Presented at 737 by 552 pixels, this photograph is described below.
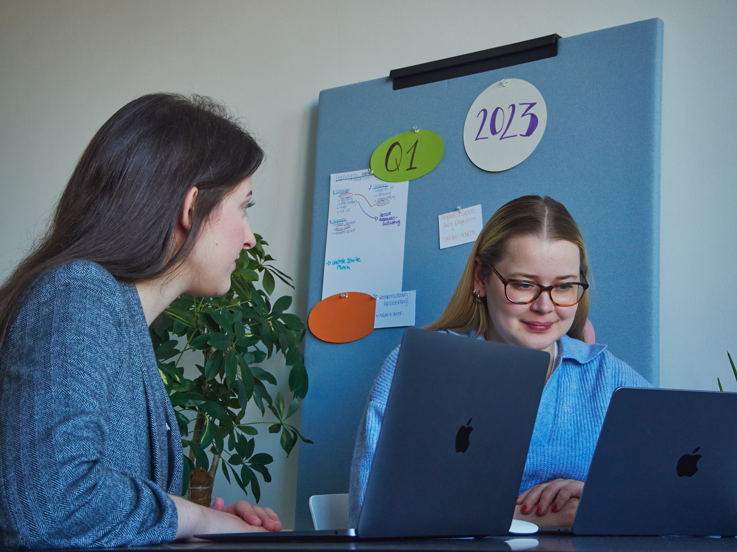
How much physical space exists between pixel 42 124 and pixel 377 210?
5.58ft

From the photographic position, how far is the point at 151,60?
8.56 ft

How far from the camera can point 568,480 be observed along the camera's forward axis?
1227 millimetres

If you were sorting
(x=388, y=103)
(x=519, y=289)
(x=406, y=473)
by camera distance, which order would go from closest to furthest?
1. (x=406, y=473)
2. (x=519, y=289)
3. (x=388, y=103)

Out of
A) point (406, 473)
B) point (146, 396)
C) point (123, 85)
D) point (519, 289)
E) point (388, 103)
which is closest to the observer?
point (406, 473)

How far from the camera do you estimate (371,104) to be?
2.07 metres

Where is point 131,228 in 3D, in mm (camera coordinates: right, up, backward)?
(-368, 73, -996)

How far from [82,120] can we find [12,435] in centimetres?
227

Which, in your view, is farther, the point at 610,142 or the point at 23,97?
the point at 23,97

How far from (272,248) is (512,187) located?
0.91 meters

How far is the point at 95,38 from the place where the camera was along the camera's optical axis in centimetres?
273

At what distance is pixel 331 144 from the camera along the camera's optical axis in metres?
2.13

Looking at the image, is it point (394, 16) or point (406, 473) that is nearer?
point (406, 473)

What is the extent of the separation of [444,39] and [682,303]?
107 cm

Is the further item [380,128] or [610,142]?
[380,128]

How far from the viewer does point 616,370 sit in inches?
58.6

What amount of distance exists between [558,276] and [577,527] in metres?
0.70

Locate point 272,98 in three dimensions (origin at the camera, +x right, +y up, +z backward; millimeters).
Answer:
(-351, 651, -2352)

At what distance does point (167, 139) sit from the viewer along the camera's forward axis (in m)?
1.05

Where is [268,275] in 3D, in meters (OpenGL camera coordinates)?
(-0.32, 0.00, -2.06)

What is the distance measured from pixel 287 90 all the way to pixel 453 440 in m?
1.82

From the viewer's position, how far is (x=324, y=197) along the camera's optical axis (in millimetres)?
2121

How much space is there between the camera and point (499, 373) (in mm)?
814
